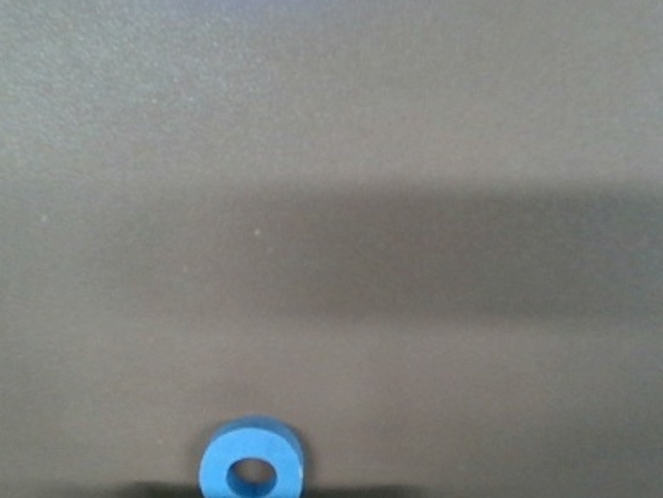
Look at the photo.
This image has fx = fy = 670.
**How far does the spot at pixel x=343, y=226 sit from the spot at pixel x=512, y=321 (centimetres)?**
~4.5 cm

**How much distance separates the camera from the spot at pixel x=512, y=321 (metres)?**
~0.154 m

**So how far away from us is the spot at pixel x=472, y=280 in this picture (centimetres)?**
~15.3 cm

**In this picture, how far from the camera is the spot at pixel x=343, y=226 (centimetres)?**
~15.2 cm

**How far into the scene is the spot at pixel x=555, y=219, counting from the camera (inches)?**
~5.9 in

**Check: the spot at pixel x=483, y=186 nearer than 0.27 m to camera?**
yep

